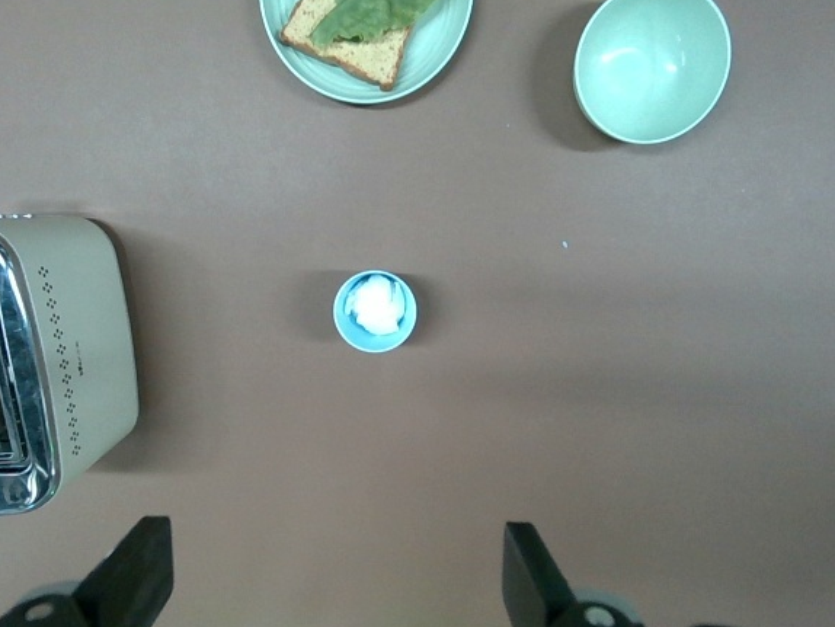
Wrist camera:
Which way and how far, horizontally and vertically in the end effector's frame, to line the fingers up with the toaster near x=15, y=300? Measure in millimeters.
272 mm left; 68 mm up
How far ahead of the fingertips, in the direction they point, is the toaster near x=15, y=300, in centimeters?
Approx. 28.2 cm
